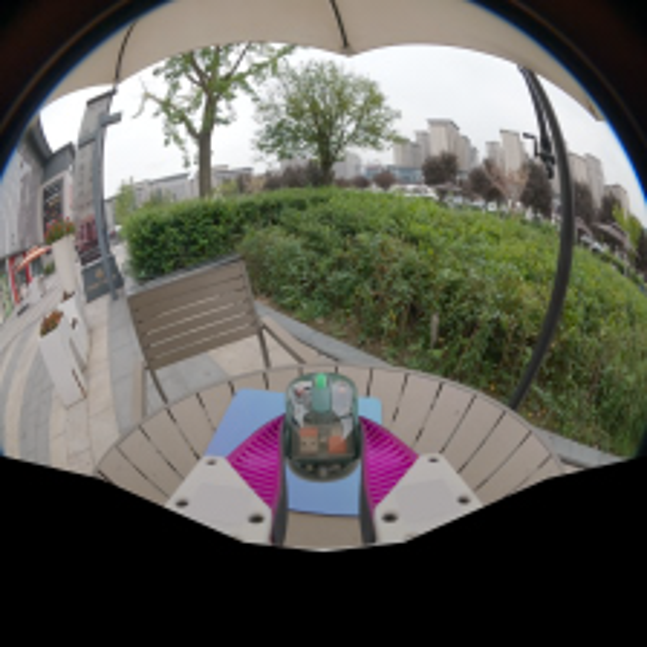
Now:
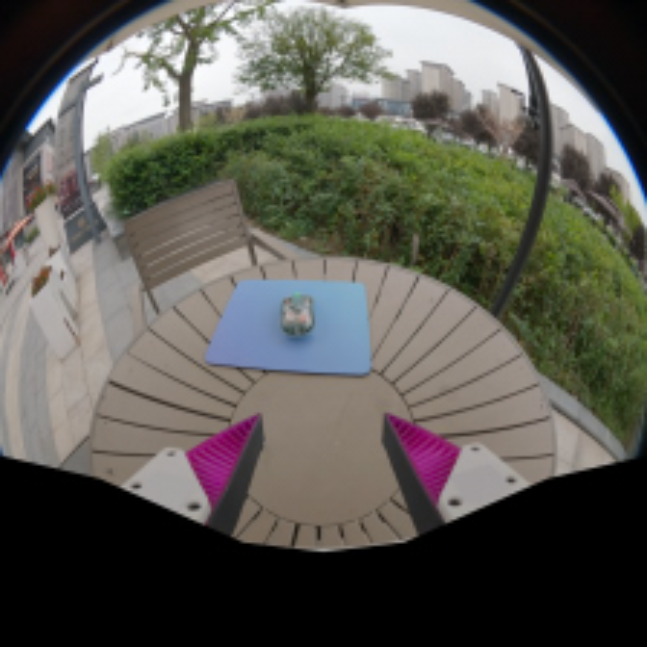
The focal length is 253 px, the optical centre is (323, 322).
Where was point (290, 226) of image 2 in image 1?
[306, 307]
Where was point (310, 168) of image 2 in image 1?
[327, 246]
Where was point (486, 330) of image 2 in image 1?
[516, 437]
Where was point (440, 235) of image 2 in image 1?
[460, 313]
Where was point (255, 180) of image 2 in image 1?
[272, 257]
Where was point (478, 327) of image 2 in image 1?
[509, 435]
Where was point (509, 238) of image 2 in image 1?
[530, 306]
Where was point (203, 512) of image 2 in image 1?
on the gripper
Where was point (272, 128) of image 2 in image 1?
[290, 201]
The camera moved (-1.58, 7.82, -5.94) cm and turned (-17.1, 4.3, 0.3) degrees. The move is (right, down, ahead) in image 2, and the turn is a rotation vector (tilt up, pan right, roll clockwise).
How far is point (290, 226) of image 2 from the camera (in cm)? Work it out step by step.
Match in image 1: (306, 307)
Lens distortion: small
With the camera's turn undone = (306, 307) rotated by (17.1, -4.3, -0.3) degrees = (285, 227)
Shift in x = 285 - 290 = -5 px, too small to triangulate
Depth by eye ≈ 215.3 cm
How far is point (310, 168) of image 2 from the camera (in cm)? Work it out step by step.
Match in image 1: (327, 246)
Lens distortion: too large to triangulate
Depth by eye ≈ 210.6 cm
